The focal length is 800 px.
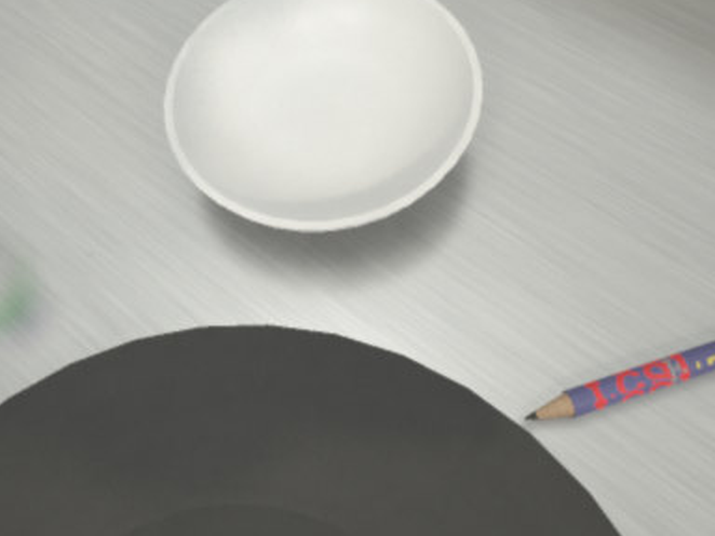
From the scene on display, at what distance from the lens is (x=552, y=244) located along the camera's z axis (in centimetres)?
29.4

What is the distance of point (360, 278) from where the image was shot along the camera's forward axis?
0.957 feet

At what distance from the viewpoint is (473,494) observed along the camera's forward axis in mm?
245

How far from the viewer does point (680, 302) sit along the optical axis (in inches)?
11.11

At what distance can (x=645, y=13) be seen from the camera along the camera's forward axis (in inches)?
13.20

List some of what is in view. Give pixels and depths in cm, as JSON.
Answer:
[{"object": "pen", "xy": [704, 358], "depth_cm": 26.4}, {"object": "bowl", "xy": [323, 99], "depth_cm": 32.1}]

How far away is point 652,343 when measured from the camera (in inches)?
10.89

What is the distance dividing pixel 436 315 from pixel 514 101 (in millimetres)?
97

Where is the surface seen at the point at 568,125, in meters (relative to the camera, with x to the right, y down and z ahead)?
(0.081, -0.055, 0.315)

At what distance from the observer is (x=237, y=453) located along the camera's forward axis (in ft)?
0.85

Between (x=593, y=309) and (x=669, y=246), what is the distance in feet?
0.12

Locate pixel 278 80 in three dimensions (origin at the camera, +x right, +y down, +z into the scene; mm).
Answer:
(-33, -77, 326)

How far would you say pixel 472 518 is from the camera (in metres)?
0.24
